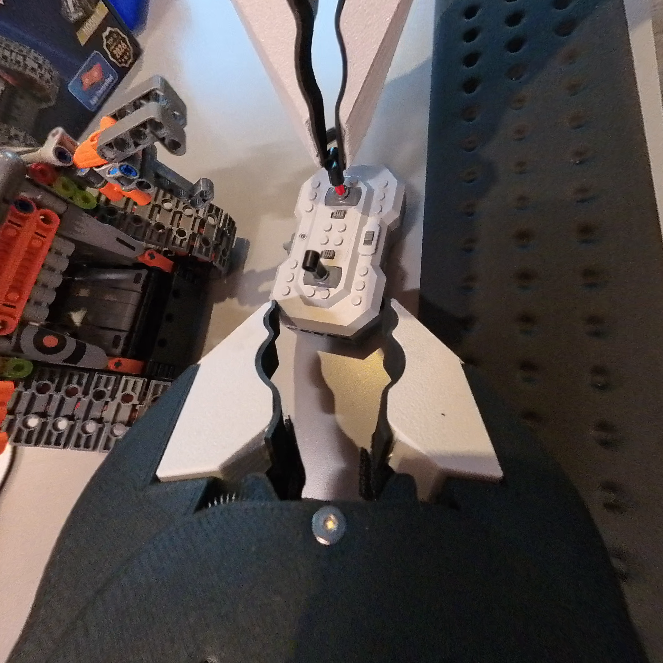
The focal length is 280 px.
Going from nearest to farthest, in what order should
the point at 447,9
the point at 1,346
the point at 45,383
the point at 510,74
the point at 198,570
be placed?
1. the point at 198,570
2. the point at 1,346
3. the point at 45,383
4. the point at 510,74
5. the point at 447,9

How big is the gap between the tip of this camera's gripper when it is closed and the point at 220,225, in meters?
0.097

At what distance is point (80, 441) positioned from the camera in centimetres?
13.8

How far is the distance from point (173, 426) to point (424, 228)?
0.515 feet

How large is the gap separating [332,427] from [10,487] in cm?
26.2

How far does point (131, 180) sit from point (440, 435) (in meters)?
0.156

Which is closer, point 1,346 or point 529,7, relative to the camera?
point 1,346

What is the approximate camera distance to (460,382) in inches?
3.32

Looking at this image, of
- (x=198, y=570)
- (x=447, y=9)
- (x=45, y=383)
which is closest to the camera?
(x=198, y=570)

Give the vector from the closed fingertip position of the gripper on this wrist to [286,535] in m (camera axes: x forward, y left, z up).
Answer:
(-0.104, 0.008, -0.050)

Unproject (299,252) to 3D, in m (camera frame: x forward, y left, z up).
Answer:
(0.156, 0.018, 0.044)

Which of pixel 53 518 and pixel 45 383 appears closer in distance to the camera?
pixel 45 383

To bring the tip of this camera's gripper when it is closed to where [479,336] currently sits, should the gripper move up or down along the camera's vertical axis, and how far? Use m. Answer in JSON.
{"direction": "down", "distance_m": 0.018}

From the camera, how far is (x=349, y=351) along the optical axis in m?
0.170

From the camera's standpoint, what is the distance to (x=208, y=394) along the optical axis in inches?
3.15

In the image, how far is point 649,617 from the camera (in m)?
0.096

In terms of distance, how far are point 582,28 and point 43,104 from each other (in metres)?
0.452

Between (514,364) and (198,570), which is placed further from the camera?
(514,364)

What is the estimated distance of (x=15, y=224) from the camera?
0.371ft

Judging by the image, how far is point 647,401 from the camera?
10.6cm

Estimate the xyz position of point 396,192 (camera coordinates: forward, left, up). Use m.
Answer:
(0.149, -0.035, 0.075)

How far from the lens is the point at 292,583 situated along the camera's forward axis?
42 millimetres

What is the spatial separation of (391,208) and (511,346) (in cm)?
9.0

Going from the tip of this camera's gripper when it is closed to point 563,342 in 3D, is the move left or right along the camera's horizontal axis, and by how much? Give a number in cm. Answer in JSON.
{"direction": "right", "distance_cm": 10.0}

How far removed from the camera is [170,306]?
173 mm

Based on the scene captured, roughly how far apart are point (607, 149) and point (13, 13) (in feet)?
1.526

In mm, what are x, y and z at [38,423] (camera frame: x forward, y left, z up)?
(133, 140, -44)
